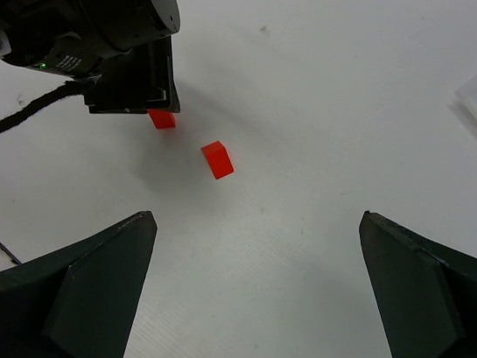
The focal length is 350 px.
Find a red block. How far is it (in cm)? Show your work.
Pixel: (216, 154)
Endpoints: (210, 143), (226, 175)
Size in the image = sqrt((226 - 210)**2 + (175 - 143)**2) = 36 px
Real size ~ 4.4 cm
Depth = focal length * real size / size in the image = 350 * 4.4 / 36 = 42.8 cm
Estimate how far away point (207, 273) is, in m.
0.382
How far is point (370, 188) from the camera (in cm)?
41.8
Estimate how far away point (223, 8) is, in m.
0.527
